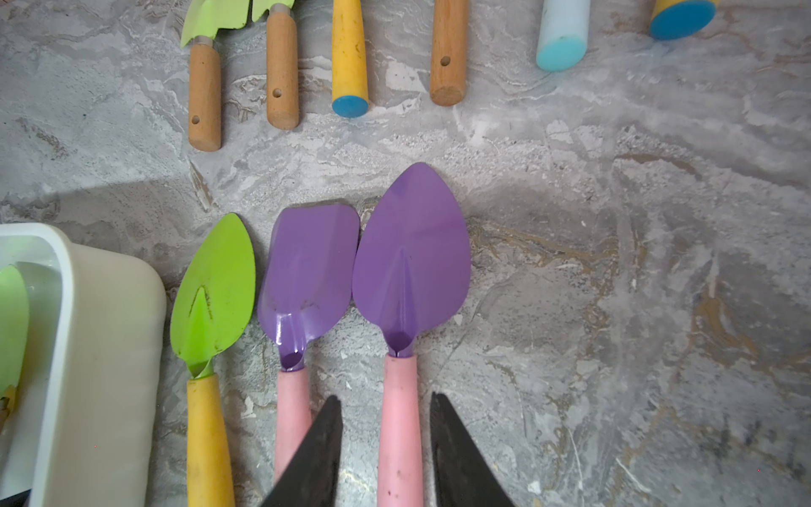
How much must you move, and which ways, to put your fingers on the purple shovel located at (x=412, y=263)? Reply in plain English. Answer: Travel 1.2 centimetres right, 1.2 centimetres up and 7.5 centimetres forward.
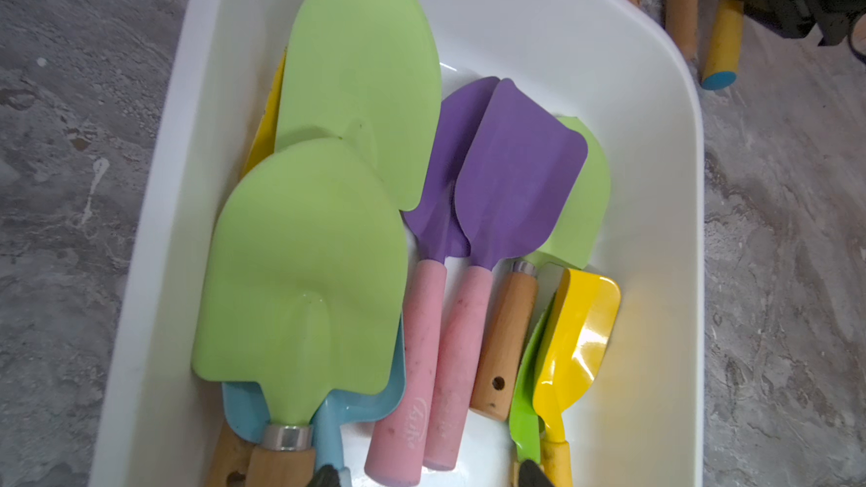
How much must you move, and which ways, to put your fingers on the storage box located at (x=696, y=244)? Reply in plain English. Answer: Travel 14.7 centimetres right, 2.7 centimetres up and 11.0 centimetres forward.
